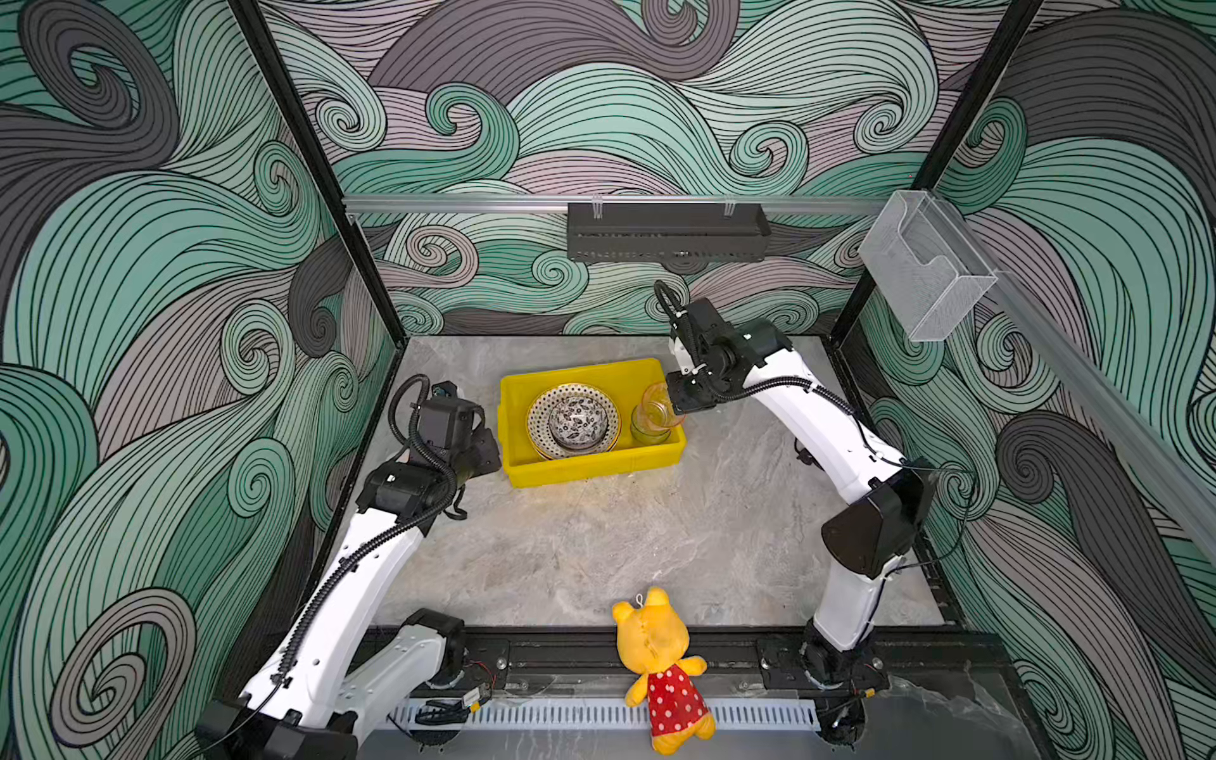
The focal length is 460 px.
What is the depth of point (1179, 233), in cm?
53.7
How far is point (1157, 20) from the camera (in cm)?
56.1
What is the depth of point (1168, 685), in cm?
55.3
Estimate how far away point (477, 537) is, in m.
0.89
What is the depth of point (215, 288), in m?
0.68
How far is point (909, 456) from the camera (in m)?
1.00
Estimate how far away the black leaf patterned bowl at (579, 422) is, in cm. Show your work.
Opposite edges: (579, 396), (579, 449)
Actual size ≈ 10.9 cm
Size in the image = 449 − 396 = 53 px
Distance = focal length × actual size ÷ size in the image = 460 × 10.9 ÷ 53 = 94.6 cm
